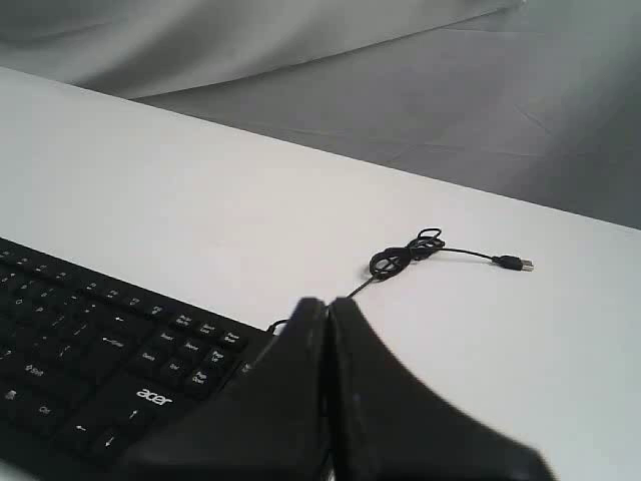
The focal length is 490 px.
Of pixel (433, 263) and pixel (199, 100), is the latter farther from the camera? Yes
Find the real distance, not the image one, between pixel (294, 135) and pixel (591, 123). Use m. 0.637 m
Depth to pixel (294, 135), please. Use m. 1.206 m
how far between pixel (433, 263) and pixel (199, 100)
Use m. 0.934 m
